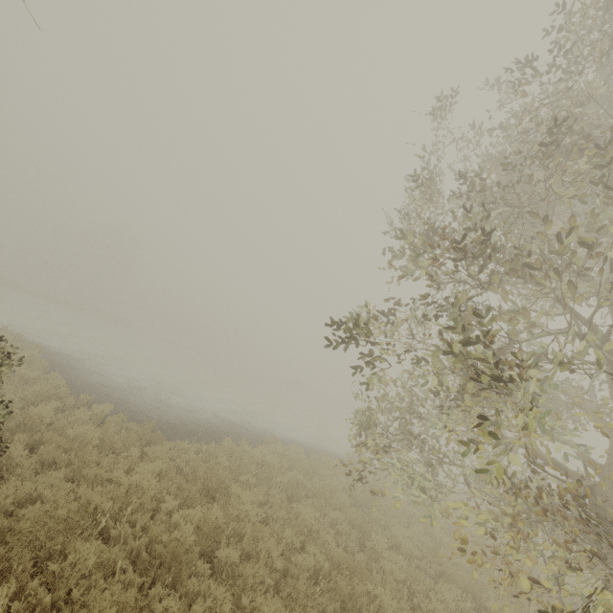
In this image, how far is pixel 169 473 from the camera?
745 cm

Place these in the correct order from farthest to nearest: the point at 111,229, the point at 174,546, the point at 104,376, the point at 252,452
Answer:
the point at 111,229 → the point at 104,376 → the point at 252,452 → the point at 174,546

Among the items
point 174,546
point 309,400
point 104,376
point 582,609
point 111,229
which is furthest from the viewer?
point 111,229

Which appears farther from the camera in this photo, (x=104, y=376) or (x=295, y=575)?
(x=104, y=376)

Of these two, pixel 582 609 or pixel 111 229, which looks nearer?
pixel 582 609

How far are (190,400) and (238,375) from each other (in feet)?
86.9

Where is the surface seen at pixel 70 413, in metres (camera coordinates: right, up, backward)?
(-6.79, -3.07, -8.81)

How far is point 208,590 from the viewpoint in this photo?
4.81 m

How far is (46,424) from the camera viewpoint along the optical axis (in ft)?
25.3

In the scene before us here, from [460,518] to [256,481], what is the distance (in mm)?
6114

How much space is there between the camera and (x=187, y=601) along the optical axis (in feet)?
14.7

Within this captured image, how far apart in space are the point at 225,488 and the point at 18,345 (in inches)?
505

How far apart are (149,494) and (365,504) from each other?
7.09 metres

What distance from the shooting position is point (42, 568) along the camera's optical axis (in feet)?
13.3

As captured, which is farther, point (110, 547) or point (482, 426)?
point (110, 547)

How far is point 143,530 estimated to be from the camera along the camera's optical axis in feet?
18.1

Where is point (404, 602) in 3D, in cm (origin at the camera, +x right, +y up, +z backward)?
(191, -577, -596)

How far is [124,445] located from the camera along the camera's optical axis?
8.01 meters

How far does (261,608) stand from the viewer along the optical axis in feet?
13.6

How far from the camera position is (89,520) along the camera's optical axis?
511 centimetres

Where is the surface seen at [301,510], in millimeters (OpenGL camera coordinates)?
(-134, -5207, -7805)
